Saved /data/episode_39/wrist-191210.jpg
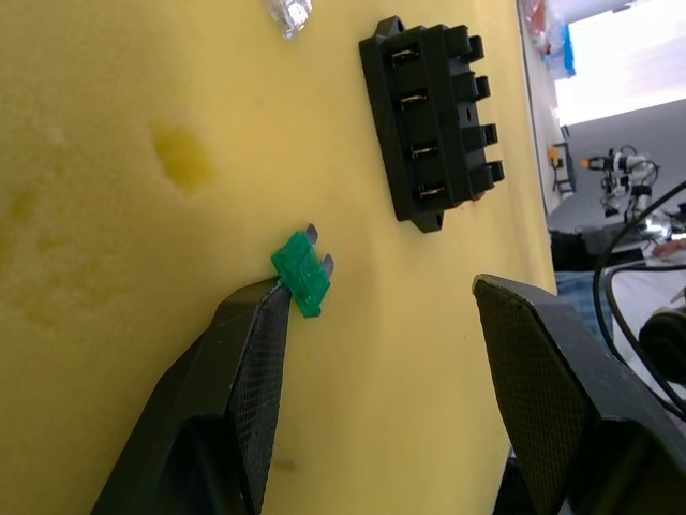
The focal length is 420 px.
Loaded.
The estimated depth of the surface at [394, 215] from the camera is 16 cm.
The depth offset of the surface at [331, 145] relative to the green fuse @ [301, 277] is 3 cm.
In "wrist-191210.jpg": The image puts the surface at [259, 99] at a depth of 10 cm.
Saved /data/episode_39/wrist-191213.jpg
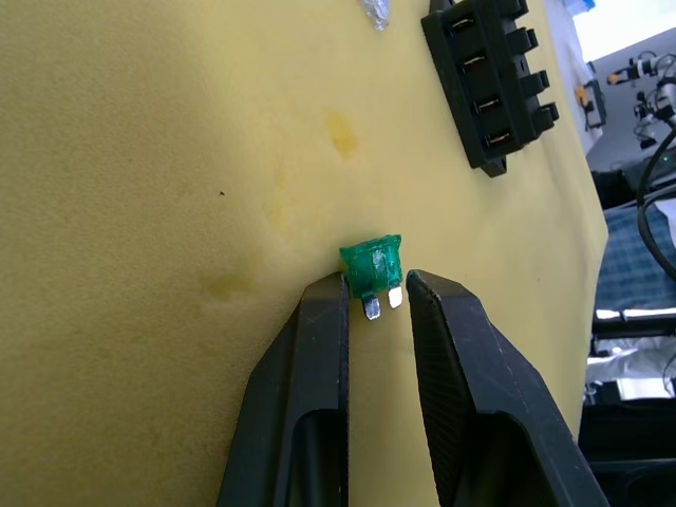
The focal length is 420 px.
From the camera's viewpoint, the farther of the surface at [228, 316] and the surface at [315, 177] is the surface at [315, 177].
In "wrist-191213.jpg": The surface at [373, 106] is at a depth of 13 cm.
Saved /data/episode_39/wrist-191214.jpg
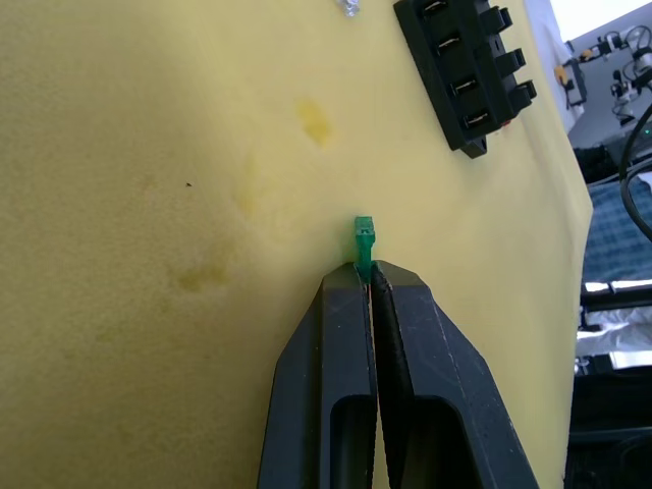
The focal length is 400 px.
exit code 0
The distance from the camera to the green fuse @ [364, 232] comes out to 10 cm.
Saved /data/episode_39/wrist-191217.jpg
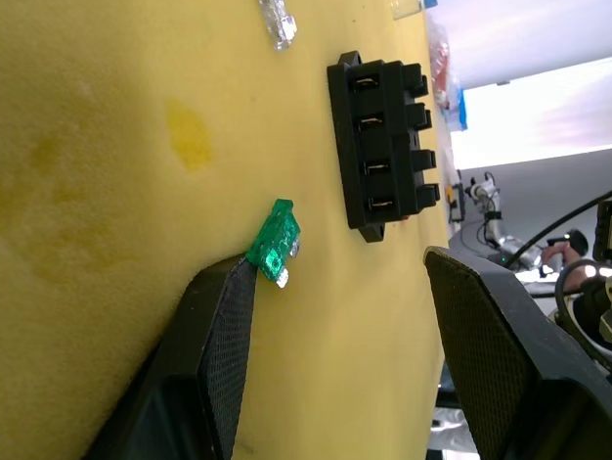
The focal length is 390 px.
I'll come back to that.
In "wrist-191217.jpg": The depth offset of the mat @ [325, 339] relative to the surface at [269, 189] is 2 cm.
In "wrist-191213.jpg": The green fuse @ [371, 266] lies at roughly 10 cm from the camera.
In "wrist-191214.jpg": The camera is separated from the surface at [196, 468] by 6 cm.
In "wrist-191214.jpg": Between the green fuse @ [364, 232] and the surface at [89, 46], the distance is 7 cm.
